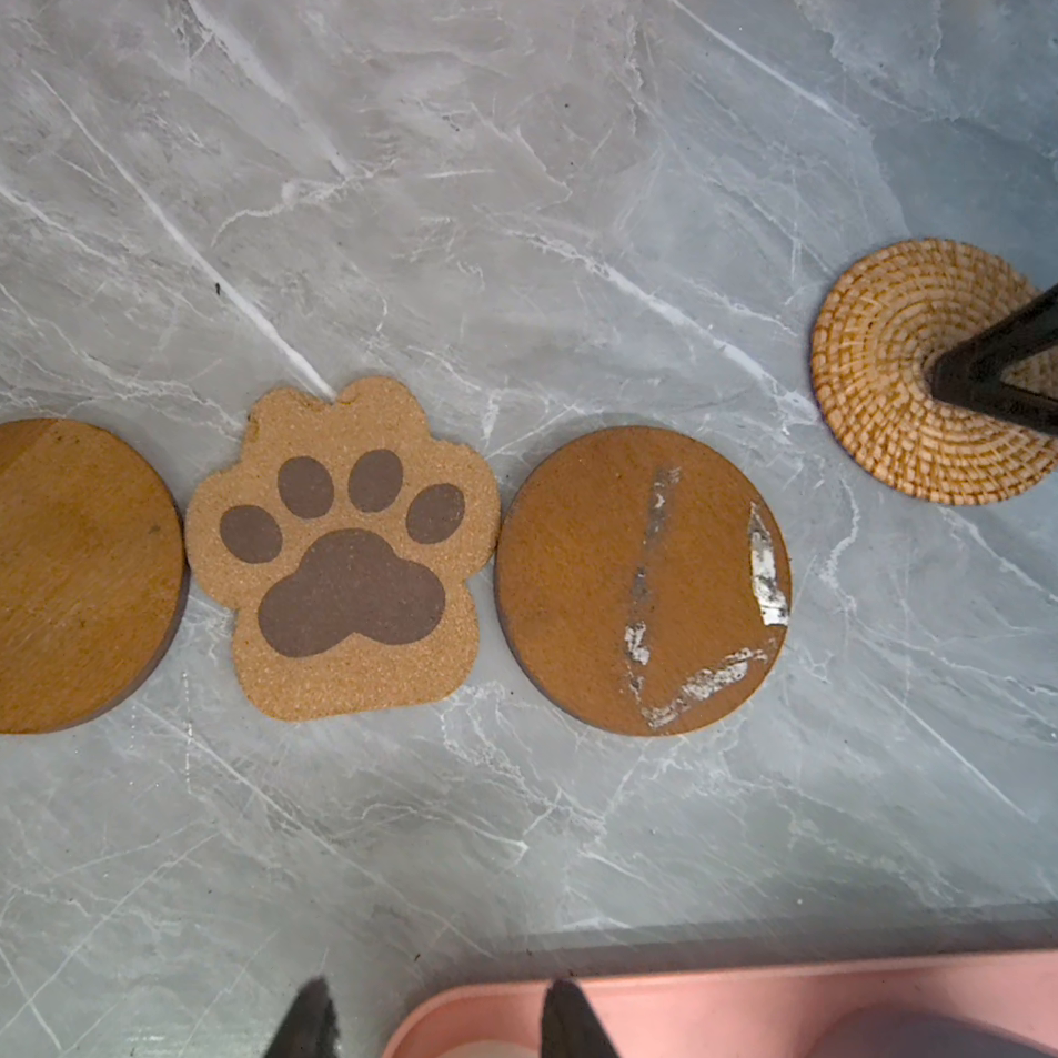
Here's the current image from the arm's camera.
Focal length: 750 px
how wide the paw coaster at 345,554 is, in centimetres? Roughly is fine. 11 centimetres
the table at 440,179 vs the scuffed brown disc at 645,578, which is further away the table
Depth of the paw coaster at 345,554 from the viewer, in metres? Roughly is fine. 0.28 metres
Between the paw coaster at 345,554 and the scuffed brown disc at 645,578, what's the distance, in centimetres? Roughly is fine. 11 centimetres
